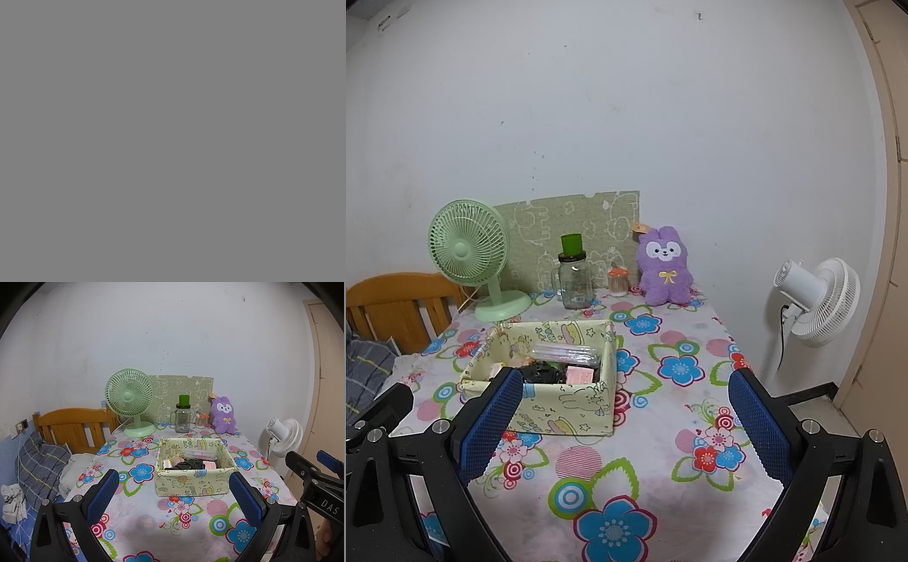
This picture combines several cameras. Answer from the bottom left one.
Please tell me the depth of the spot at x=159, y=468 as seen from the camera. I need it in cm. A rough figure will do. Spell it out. twenty-eight centimetres
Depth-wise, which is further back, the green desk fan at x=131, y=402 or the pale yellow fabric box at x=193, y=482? the green desk fan
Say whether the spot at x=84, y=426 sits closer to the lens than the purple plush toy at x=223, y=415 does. no
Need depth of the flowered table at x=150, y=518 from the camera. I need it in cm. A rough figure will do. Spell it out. twenty-six centimetres
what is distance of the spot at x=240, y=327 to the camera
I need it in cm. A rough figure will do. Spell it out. fifty-four centimetres
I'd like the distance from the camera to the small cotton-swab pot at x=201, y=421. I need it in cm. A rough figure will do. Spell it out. seventy-two centimetres
